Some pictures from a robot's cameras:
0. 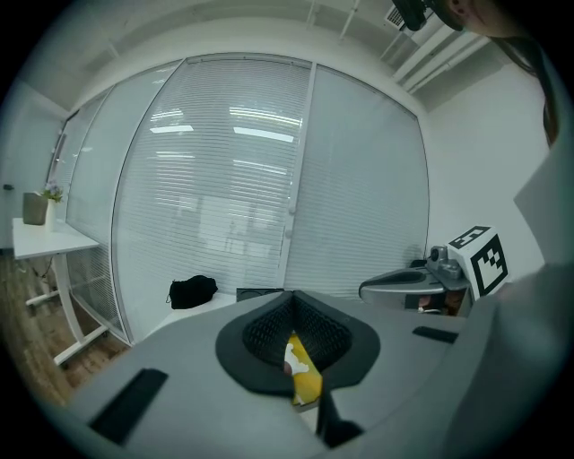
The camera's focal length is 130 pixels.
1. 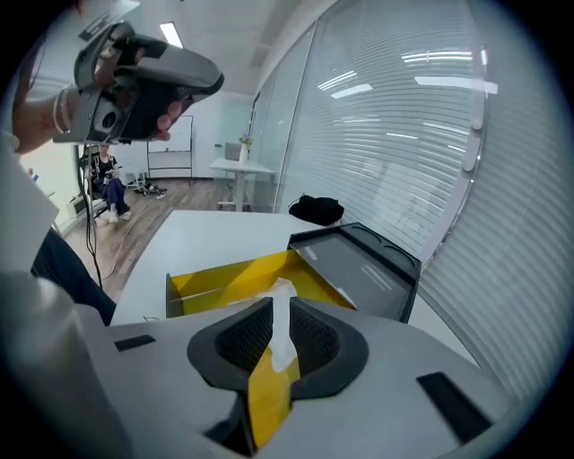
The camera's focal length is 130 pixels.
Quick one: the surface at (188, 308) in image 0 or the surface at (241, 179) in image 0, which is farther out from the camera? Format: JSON {"result": "surface at (241, 179) in image 0"}
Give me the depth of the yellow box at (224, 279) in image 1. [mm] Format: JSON {"result_mm": 181}
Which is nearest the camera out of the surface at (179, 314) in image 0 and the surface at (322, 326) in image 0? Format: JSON {"result": "surface at (322, 326) in image 0"}
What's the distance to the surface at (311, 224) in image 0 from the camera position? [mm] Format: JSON {"result_mm": 641}
